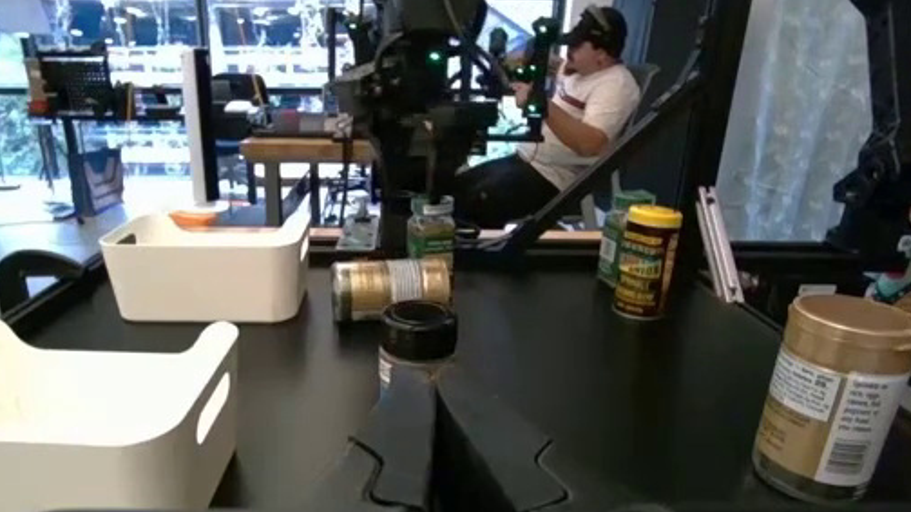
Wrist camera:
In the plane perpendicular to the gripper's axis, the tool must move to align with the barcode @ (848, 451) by 25.7 cm right and 13.9 cm down.
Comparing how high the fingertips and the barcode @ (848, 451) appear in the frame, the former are higher.
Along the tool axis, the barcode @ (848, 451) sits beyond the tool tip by 18.1 cm.
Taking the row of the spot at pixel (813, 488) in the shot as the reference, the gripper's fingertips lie above it.
